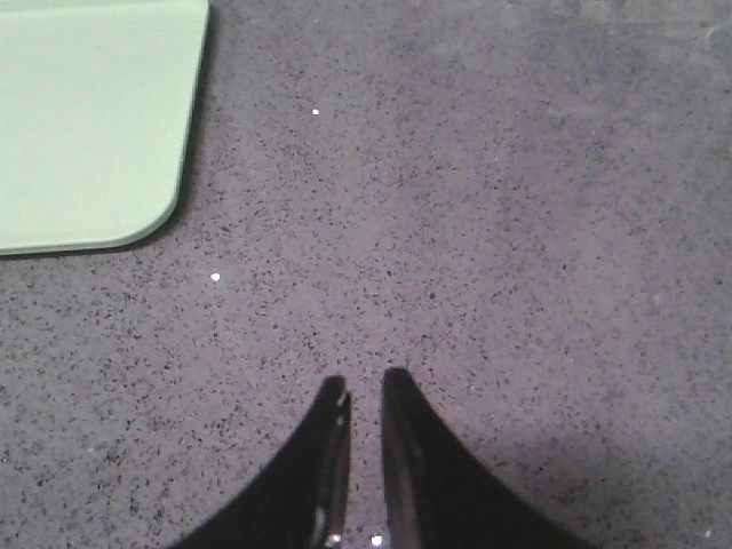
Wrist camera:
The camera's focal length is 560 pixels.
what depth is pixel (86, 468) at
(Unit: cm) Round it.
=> 25
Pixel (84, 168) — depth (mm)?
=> 359
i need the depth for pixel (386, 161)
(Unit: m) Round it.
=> 0.36
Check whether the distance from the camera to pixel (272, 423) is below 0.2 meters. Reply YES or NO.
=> NO
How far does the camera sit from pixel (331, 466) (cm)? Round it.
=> 8
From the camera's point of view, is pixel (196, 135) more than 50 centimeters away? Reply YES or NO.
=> NO
